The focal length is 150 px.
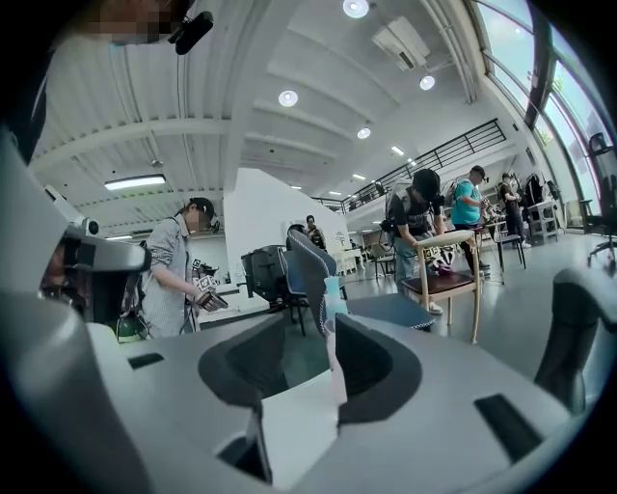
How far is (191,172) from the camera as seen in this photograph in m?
2.04

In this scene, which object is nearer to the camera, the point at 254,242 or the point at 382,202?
the point at 254,242

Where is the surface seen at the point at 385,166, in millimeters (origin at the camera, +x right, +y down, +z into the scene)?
(3353, -3399, 5454)

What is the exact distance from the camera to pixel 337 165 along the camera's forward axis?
21.448ft

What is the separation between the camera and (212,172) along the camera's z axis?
226.8 centimetres

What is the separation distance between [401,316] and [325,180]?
7.82 meters

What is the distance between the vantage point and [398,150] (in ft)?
15.23

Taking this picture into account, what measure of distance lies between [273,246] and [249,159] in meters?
4.93

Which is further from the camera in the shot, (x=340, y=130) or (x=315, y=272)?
(x=340, y=130)

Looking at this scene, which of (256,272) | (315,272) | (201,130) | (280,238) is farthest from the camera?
(280,238)

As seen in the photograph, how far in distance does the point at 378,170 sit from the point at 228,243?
6.56 metres

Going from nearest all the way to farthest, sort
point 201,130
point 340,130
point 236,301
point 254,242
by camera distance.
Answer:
point 236,301, point 201,130, point 254,242, point 340,130

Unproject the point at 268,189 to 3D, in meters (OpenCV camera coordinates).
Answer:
(-1.034, -1.440, 3.606)

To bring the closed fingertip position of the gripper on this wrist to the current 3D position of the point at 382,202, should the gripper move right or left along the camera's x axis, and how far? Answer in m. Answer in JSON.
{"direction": "right", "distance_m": 2.882}

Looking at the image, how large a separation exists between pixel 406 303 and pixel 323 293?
0.41 m

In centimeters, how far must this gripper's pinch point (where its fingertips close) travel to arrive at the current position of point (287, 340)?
131.4

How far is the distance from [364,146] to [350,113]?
5.206 feet

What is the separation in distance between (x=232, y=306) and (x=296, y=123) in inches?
229.09

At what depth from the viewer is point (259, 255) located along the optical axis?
2.48 m

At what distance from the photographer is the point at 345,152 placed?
604.2 centimetres

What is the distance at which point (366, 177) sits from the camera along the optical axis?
6313 millimetres

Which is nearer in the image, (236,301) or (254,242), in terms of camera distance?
(236,301)

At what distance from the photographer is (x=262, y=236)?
3.18m

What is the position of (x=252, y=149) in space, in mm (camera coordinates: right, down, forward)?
(-2198, -3760, 4924)

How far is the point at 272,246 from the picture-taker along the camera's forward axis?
247.5 centimetres

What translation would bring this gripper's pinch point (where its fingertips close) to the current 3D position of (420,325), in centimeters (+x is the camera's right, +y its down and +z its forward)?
(35.6, 19.8, 24.2)

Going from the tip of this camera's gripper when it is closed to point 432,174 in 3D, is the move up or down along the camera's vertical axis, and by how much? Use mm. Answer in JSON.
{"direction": "up", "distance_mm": 503}
